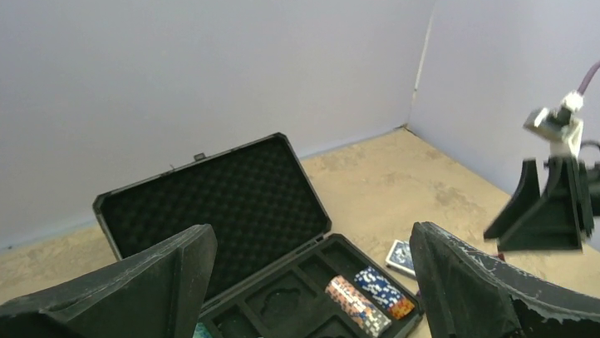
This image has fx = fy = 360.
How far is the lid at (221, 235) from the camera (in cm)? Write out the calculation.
Actual span ≈ 20.5 cm
Edges: (186, 165), (243, 279)
Span in pixels = √((243 - 186)² + (279 - 165)²) = 127 px
Depth = focal length × actual span / span in pixels = 360 × 20.5 / 127 = 58.1 cm
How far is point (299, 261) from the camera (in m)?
0.60
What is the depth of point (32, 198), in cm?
63.3
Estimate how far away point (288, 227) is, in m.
0.64
